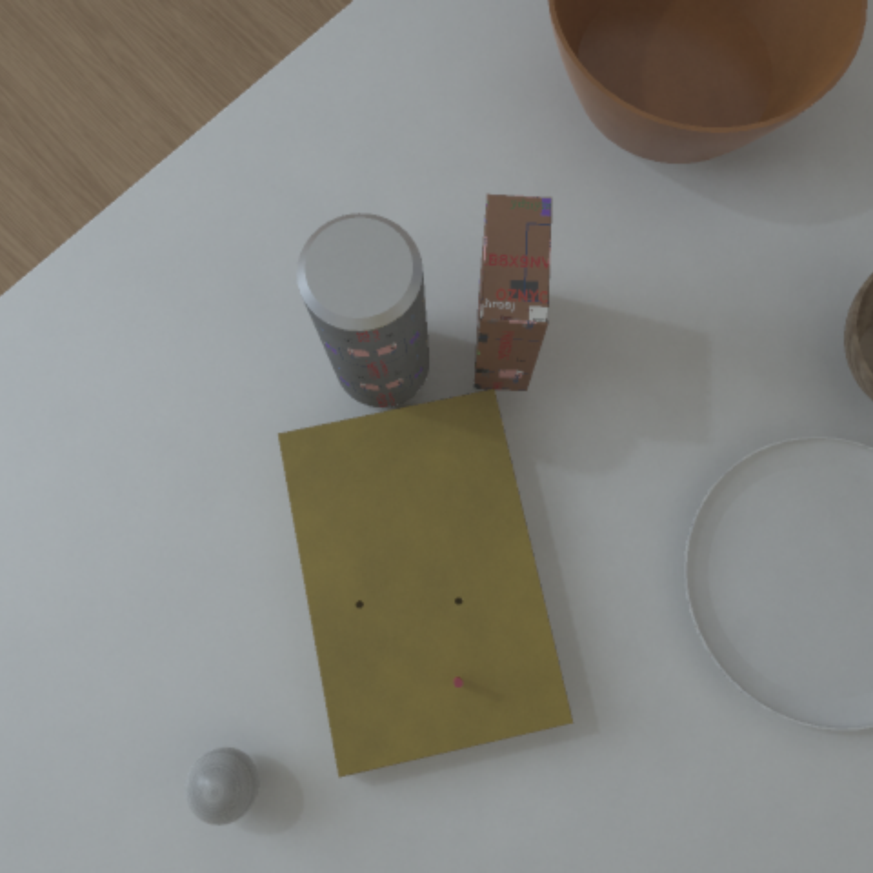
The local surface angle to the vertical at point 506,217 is 90°.
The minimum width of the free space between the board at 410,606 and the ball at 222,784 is 1.5 inches.
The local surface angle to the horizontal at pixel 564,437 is 0°.
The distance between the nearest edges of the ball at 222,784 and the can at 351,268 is 7.4 inches.
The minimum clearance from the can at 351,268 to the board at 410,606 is 0.2 inches.
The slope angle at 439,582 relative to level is 0°.
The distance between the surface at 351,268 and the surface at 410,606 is 7.0 inches.
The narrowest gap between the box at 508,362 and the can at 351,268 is 1.0 inches.
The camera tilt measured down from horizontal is 77°.
